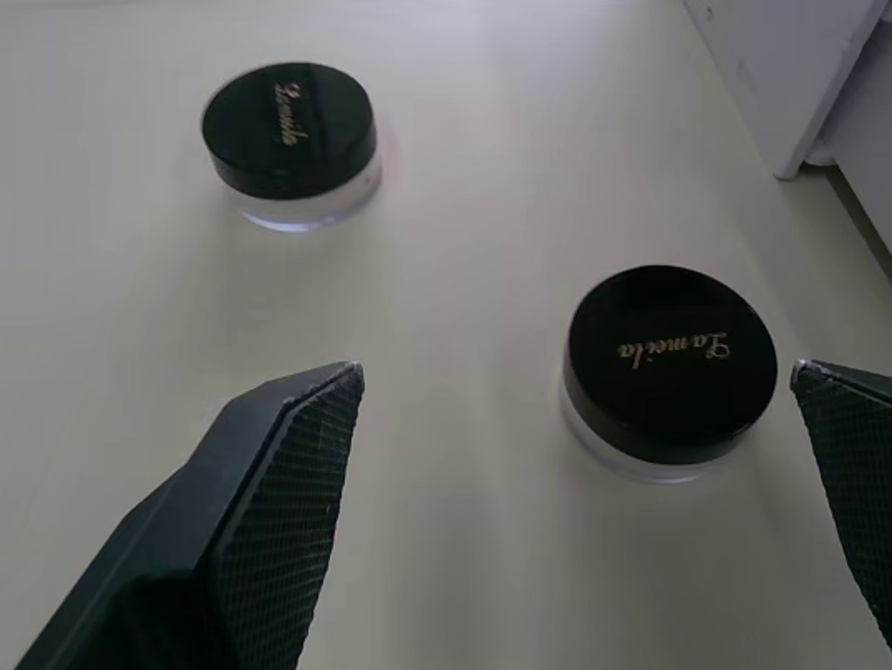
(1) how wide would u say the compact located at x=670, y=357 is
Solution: approx. 0.053 m
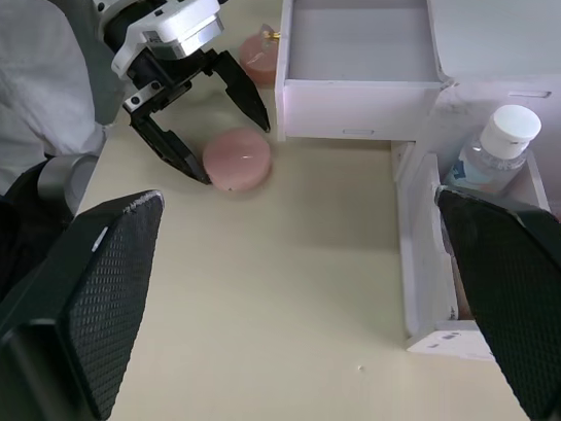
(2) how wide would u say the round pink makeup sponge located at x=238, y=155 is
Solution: approx. 0.054 m
